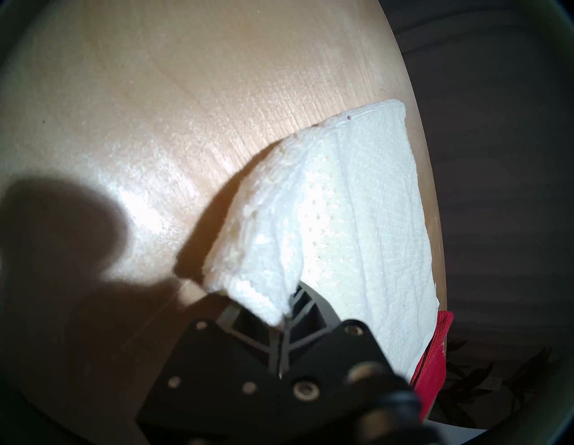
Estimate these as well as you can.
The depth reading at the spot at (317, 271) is 13.1 cm.
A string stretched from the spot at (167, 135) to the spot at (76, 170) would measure 3.5 cm.
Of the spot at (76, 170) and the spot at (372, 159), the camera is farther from the spot at (372, 159).
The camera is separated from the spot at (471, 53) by 55.0 cm.
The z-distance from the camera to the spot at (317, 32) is 15.6 cm.
